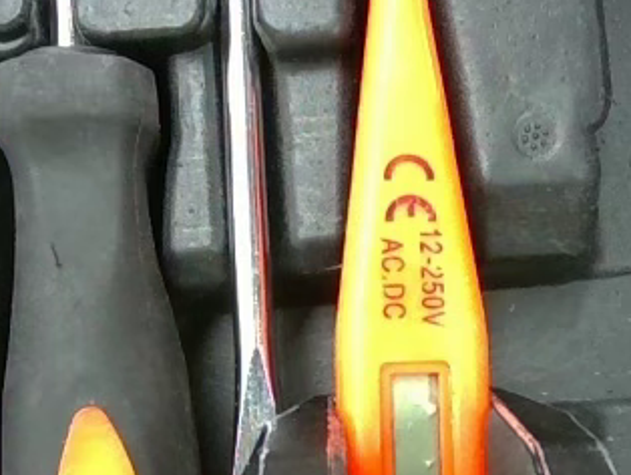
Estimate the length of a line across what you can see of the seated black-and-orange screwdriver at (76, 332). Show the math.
Real size ~ 1.9 cm
Opposite edges: (10, 339), (173, 324)
Apparent size = sqrt((173 - 10)**2 + (339 - 324)**2) = 164 px
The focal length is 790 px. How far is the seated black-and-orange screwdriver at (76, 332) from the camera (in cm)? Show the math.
Distance from the camera = focal length * real size / apparent size = 790 * 1.9 / 164 = 9.2 cm
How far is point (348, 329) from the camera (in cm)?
9.4
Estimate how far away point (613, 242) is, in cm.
10.7
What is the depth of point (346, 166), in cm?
9.9
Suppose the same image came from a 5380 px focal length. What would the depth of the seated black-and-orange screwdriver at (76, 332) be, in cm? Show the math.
Distance from the camera = focal length * real size / apparent size = 5380 * 1.9 / 164 = 62.3 cm
